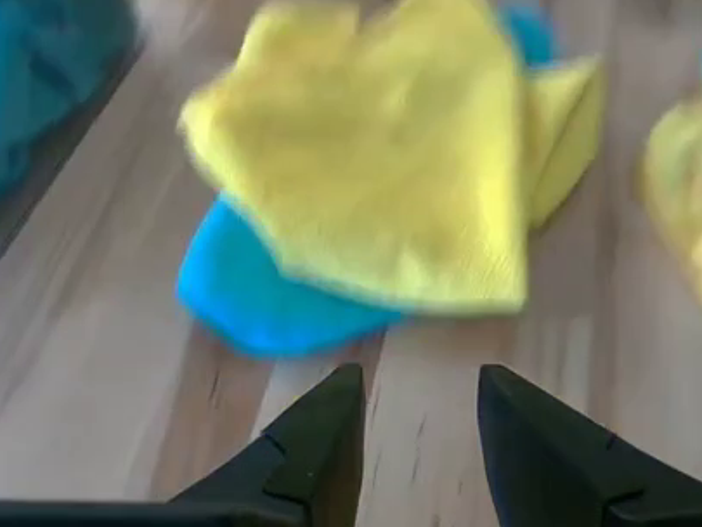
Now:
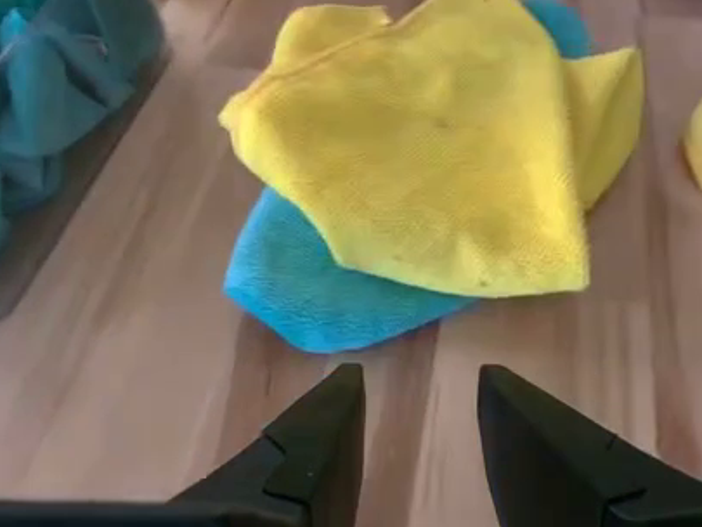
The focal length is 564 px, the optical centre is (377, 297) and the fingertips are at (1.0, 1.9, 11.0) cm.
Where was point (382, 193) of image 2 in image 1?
[331, 201]
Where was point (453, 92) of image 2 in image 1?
[409, 104]
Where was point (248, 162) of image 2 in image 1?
[202, 166]
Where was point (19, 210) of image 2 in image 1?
out of view
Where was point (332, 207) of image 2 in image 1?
[283, 214]
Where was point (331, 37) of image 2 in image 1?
[295, 43]
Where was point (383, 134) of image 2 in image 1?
[337, 143]
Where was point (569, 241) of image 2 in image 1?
[509, 258]
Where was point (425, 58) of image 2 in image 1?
[385, 68]
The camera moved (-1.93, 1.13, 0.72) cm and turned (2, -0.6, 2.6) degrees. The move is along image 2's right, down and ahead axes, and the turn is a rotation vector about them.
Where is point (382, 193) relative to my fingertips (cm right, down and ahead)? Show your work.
Match in image 1: (331, 201)
Lens distortion: small
Corrected for the turn = (331, 201) rotated by (-2, 0.6, -2.6) degrees = (333, 223)
Shift in x = 333 - 382 = -49 px
Pixels from centre = 333 - 377 = -44 px
Depth = (focal length * move right - pixels from centre * move ahead) / shift = (564 * (-1.93) - (-44) * 0.72) / (-49) = (-1088.52 - (-31.68)) / (-49) = -1056.84 / (-49) = 21.6 cm
Right of the camera = (x - centre x) * depth / focal length = (382 - 377) * 21.6 / 564 = 0.2 cm
Down from the camera = (y - centre y) * depth / focal length = (193 - 297) * 21.6 / 564 = -4.0 cm
From the fingertips = (right, down, depth) - fingertips = (0.2, -4.0, 21.6) - (1.0, 1.9, 11.0) = (-0.8, -5.9, 10.6) cm
Would the fingertips close on that exact spot? no
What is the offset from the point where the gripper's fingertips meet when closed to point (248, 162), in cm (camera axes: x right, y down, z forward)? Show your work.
Match in image 1: (202, 166)
Lens distortion: small
Corrected for the turn = (202, 166) rotated by (-2, 0.6, -2.6) degrees = (204, 195)
Shift in x = 204 - 248 = -44 px
Pixels from centre = 204 - 377 = -173 px
Depth = (focal length * move right - pixels from centre * move ahead) / shift = (564 * (-1.93) - (-173) * 0.72) / (-44) = (-1088.52 - (-124.56)) / (-44) = -963.96 / (-44) = 21.9 cm
Right of the camera = (x - centre x) * depth / focal length = (248 - 377) * 21.9 / 564 = -5.0 cm
Down from the camera = (y - centre y) * depth / focal length = (162 - 297) * 21.9 / 564 = -5.2 cm
From the fingertips = (right, down, depth) - fingertips = (-5.0, -5.2, 21.9) - (1.0, 1.9, 11.0) = (-6.0, -7.1, 10.9) cm
Would the fingertips close on that exact spot? no
